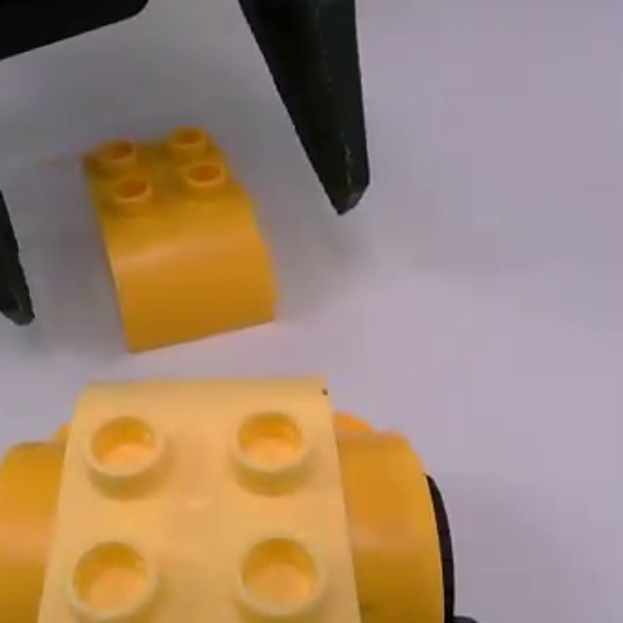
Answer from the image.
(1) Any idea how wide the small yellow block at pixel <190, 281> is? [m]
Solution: 0.032 meters.
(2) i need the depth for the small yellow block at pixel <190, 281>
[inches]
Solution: 5.9 inches.
